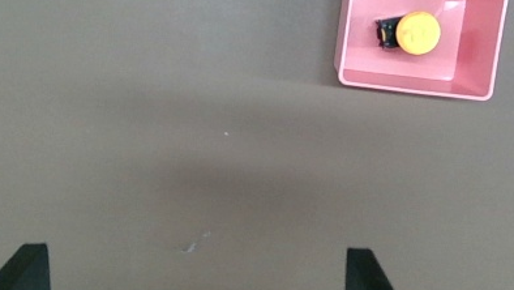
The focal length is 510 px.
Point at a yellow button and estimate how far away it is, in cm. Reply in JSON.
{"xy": [419, 29], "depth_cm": 44.2}
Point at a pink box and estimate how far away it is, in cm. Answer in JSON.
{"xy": [468, 8], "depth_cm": 51.8}
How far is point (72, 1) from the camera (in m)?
0.529
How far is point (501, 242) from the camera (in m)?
0.555
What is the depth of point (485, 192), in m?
0.548
